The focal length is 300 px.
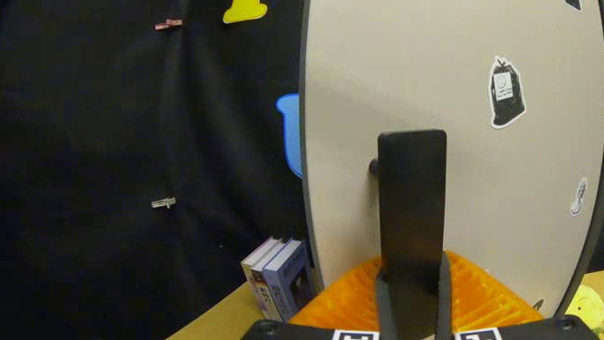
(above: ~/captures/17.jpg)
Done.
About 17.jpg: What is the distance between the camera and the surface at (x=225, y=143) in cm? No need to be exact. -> About 91 cm
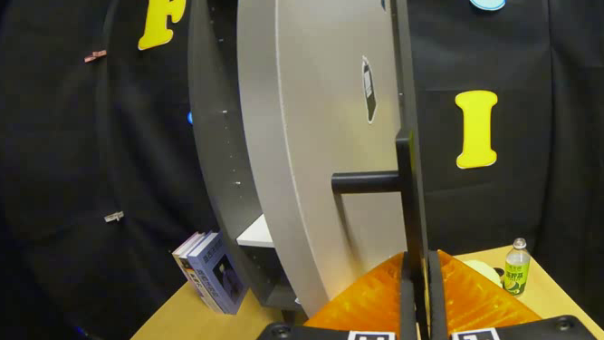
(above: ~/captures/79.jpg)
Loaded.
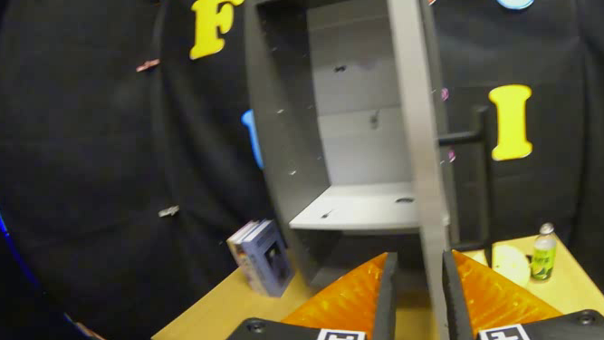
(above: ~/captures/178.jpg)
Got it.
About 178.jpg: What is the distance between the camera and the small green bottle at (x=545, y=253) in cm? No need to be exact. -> About 47 cm
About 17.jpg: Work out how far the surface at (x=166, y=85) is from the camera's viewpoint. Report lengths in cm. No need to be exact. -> About 96 cm
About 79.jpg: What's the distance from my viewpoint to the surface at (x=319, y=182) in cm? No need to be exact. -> About 14 cm
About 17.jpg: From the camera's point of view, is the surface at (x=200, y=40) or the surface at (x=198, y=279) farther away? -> The surface at (x=198, y=279)
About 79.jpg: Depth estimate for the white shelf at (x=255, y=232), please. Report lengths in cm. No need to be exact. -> About 60 cm
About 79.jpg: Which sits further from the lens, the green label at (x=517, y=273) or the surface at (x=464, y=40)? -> The surface at (x=464, y=40)
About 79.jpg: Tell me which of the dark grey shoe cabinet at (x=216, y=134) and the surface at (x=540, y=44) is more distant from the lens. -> The surface at (x=540, y=44)
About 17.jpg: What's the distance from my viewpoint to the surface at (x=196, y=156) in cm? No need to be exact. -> About 97 cm
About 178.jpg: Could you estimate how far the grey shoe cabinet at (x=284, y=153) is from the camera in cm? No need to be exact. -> About 67 cm
